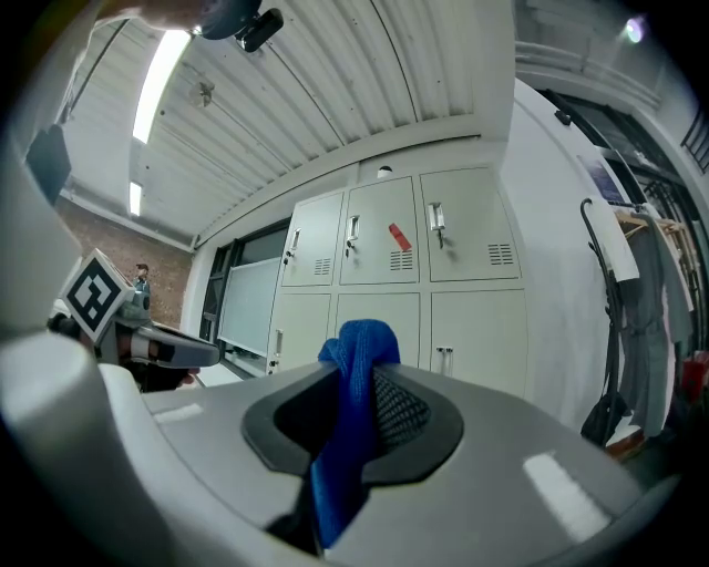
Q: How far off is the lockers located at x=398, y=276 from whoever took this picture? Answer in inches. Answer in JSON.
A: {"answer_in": 18.9}
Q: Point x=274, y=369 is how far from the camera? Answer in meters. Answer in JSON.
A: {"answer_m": 0.563}
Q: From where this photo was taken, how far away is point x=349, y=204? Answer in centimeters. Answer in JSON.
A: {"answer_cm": 63.4}
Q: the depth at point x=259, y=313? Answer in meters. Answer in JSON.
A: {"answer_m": 1.869}
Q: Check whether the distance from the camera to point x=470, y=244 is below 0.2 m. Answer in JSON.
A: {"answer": false}
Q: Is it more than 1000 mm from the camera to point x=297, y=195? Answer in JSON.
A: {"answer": true}
